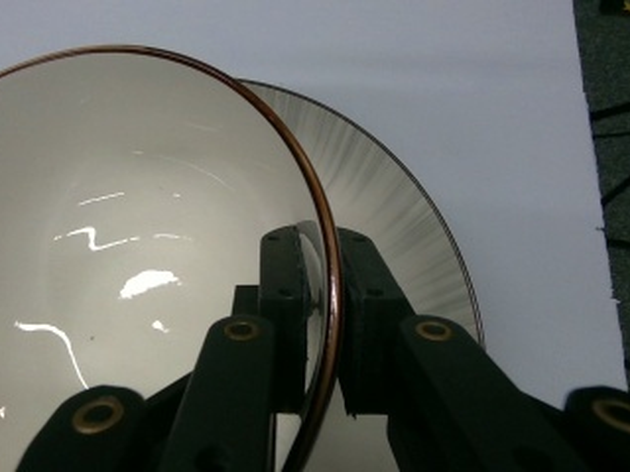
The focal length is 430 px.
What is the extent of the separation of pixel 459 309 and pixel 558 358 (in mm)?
47

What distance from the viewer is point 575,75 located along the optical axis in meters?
0.17

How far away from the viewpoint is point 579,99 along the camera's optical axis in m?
0.17

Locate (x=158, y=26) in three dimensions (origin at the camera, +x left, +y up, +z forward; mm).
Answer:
(74, 99, 194)

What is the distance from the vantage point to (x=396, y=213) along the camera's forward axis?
0.13 m

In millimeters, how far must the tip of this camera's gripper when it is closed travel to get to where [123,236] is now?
73

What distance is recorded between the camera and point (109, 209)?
140 millimetres

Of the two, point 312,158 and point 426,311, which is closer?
point 426,311

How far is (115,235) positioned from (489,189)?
0.13 m

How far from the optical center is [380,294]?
0.08m

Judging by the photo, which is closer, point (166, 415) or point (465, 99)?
point (166, 415)

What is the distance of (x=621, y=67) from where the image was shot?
3.236 ft

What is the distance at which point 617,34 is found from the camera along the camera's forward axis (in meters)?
1.02

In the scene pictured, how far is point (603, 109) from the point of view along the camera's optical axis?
95.6 centimetres

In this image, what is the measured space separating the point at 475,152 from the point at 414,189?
5.0 cm

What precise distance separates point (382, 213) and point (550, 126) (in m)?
0.08

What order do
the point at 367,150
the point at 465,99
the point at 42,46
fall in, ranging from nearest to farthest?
1. the point at 367,150
2. the point at 465,99
3. the point at 42,46

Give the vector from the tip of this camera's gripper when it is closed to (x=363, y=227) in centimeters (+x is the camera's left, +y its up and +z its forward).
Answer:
(-1.7, 0.9, 2.8)

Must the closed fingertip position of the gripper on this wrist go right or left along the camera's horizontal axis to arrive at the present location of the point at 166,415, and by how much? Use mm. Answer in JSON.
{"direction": "left", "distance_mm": 21}

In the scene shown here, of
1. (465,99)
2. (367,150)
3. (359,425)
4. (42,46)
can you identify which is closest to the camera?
(359,425)

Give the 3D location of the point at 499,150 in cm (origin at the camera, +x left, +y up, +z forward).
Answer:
(-6.8, 3.2, 16.5)

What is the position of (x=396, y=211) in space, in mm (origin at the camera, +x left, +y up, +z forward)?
(-25, 8, 134)

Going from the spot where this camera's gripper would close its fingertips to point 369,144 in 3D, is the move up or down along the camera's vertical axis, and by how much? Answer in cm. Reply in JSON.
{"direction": "up", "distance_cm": 3.5}

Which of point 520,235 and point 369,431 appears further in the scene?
point 520,235

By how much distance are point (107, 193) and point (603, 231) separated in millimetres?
169

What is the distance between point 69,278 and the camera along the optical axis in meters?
0.14

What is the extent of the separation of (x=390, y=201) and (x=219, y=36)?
118mm
